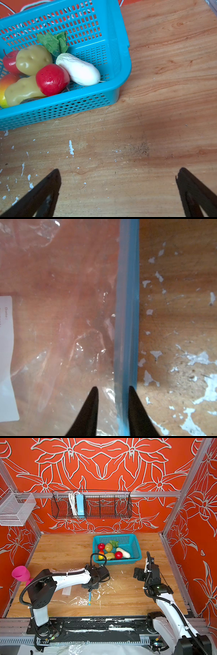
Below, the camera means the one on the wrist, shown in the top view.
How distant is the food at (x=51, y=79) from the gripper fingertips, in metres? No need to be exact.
0.21 m
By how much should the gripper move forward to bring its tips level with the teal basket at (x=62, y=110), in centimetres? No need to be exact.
14 cm
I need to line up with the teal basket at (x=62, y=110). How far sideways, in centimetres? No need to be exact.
left: 10 cm
